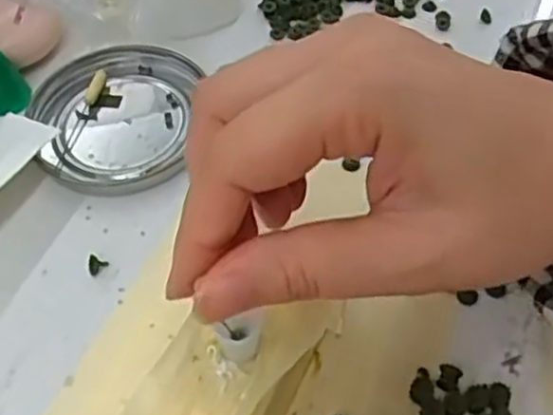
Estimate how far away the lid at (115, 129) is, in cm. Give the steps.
Edges: (27, 115), (190, 115)
True size ≈ 7.1 cm
Size in the image = 190 - 27 = 163 px
Focal length ≈ 740 px
Depth = focal length * true size / size in the image = 740 * 7.1 / 163 = 32.2 cm
